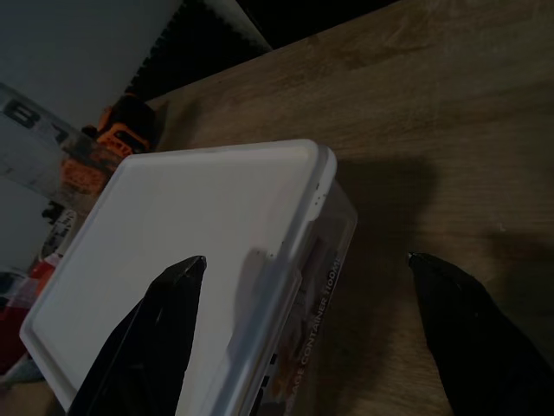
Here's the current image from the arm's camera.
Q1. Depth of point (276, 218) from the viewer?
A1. 6.6 in

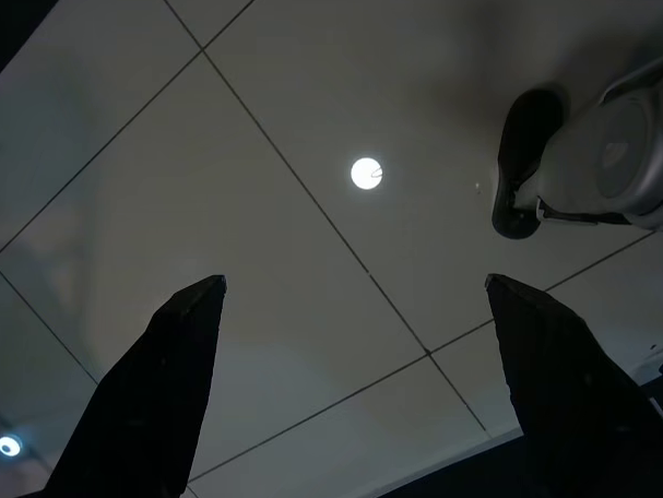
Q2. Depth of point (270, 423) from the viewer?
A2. 29.3 in

